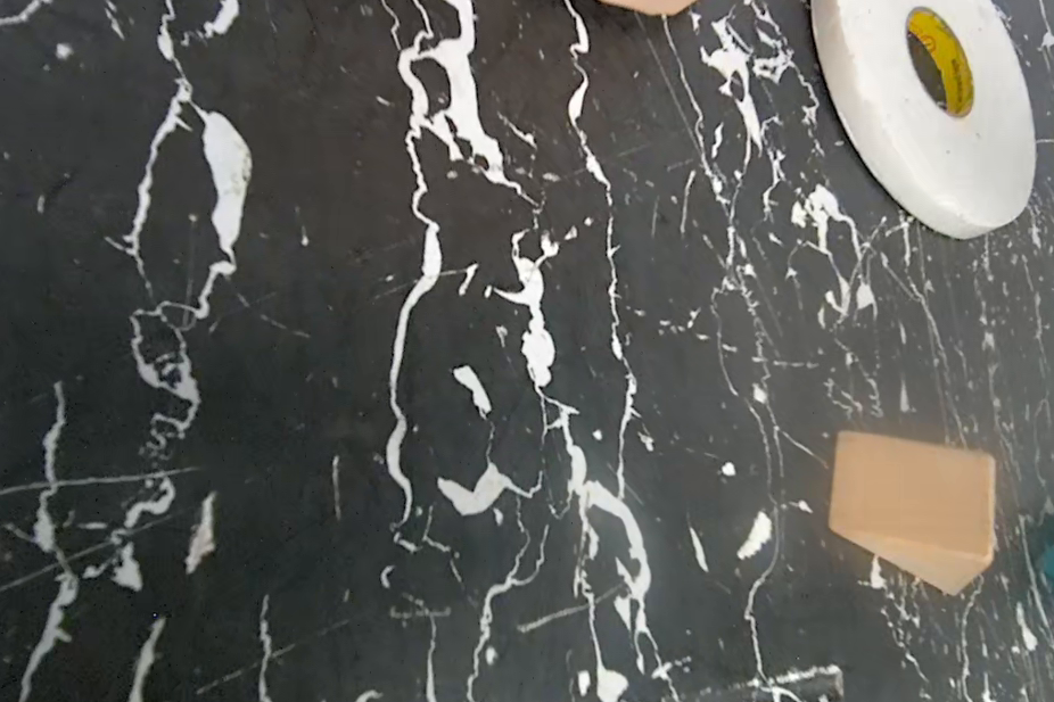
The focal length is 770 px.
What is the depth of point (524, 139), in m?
0.188
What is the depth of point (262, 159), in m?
0.153
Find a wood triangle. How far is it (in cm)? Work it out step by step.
Position in the image: (910, 503)
Edges: (904, 570), (923, 442)
Size in the image = sqrt((923 - 904)^2 + (570 - 442)^2) = 129 px
Real size: about 3.4 cm
Depth = focal length * real size / size in the image = 770 * 3.4 / 129 = 20.3 cm
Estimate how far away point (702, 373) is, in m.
0.201
